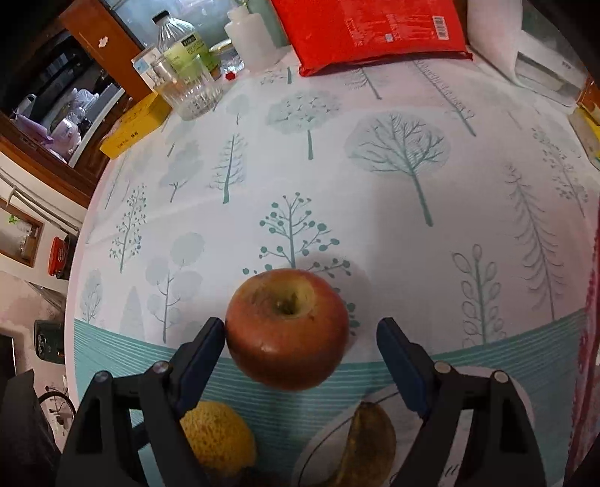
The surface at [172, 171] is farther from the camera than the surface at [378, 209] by 8.4 centimetres.
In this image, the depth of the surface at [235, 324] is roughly 10.5 centimetres.
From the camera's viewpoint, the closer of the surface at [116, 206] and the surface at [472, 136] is the surface at [472, 136].
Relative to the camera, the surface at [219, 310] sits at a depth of 16.5 centimetres.
